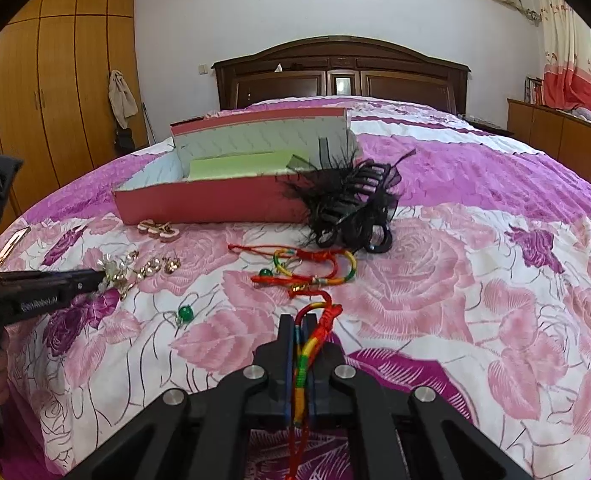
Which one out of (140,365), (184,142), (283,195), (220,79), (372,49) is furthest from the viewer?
(220,79)

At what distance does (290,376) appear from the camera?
2.96 inches

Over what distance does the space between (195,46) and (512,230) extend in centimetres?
250.2

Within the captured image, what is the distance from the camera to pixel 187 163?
0.389m

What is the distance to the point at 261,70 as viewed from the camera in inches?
68.62

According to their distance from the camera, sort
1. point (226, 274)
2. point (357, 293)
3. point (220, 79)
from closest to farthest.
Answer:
point (357, 293), point (226, 274), point (220, 79)

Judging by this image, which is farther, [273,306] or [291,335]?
[273,306]

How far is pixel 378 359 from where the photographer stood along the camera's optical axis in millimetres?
112

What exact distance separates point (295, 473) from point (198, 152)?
16.16 inches

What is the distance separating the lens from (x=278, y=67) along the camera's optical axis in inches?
67.50

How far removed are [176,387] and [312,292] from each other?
0.314 feet

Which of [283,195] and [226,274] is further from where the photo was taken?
[283,195]

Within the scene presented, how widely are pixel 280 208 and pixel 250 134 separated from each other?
0.182 m

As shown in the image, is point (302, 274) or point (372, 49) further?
point (372, 49)

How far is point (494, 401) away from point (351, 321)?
90 millimetres

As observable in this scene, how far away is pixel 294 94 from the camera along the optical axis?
1.743 m

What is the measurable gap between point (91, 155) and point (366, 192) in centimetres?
227.9

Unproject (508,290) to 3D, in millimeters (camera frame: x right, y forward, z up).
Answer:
(146, 131, -32)

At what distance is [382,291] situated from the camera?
150 millimetres

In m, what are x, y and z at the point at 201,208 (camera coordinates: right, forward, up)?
(-0.090, 0.237, 0.031)

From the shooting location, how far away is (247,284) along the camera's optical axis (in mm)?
168

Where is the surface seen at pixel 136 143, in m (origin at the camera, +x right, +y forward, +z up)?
(-1.501, 2.011, 0.943)

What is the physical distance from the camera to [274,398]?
6.6 centimetres
